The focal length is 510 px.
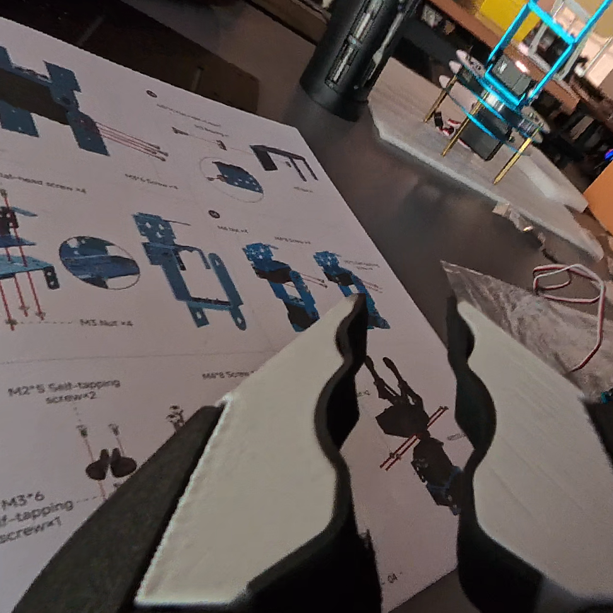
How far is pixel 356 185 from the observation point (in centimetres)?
35.6

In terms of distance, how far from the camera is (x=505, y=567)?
6.2 centimetres

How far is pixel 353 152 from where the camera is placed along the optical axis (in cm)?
39.3

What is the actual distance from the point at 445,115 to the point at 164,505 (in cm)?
62.4

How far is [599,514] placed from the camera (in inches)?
2.48

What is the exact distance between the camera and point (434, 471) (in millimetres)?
193

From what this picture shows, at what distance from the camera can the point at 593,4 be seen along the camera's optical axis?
596mm

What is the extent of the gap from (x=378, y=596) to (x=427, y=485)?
5.1 centimetres

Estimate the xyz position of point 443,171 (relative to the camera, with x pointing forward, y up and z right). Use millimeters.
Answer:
(471, 125, 134)

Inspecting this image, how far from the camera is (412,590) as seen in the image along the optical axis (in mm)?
152

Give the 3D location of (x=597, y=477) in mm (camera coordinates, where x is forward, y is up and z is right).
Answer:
(69, -27, 45)

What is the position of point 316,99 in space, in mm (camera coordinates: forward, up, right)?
(429, 163, 16)

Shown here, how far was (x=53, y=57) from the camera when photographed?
270 mm

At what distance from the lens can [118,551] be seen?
0.072 metres
